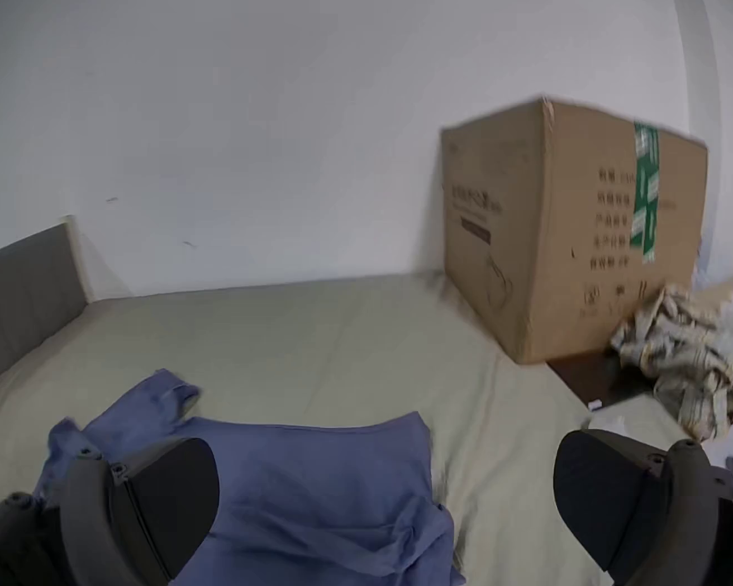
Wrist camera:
* **sensor-to-spot at (658, 240) distance:** 53.3cm
* **measured distance the spot at (117, 192) to the spot at (425, 455):** 128.4cm
* **the spot at (117, 192) vs the spot at (589, 343) closest:** The spot at (589, 343)
* **relative depth the spot at (373, 40) wrt the spot at (452, 503):** 49.0cm
* **distance the spot at (452, 503) to the spot at (373, 40):** 120.3cm
